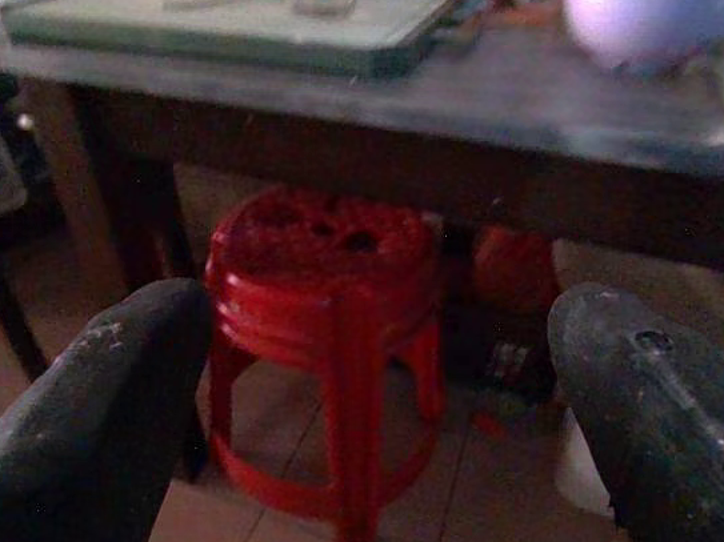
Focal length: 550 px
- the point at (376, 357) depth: 635 mm
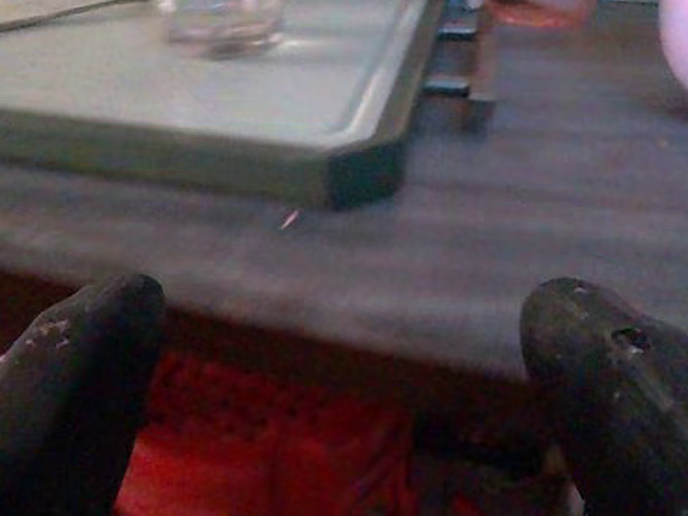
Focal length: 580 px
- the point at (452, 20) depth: 405 mm
